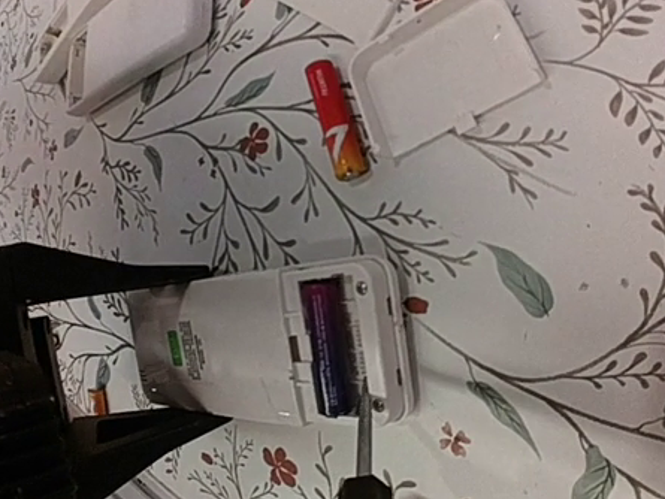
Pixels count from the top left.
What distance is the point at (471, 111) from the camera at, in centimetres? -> Estimated at 14.2 centimetres.
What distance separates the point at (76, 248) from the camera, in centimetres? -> Maybe 29.9 centimetres.
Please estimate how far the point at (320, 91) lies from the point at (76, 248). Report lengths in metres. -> I get 0.213 metres.
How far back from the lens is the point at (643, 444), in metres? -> Roughly 0.114 metres from the viewpoint.
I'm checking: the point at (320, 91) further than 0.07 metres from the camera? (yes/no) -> yes
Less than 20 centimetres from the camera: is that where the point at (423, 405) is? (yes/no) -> yes
